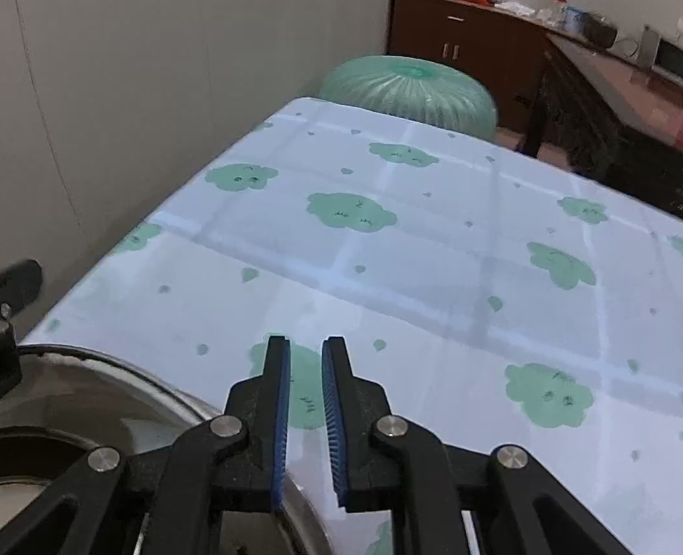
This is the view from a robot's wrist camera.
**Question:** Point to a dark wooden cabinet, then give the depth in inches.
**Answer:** x=462, y=41, 79in

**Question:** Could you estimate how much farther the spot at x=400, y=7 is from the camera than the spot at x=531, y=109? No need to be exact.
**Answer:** The extra depth of the spot at x=400, y=7 over the spot at x=531, y=109 is 25in.

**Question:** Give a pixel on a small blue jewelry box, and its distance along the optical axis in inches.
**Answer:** This photo doesn't show any small blue jewelry box.

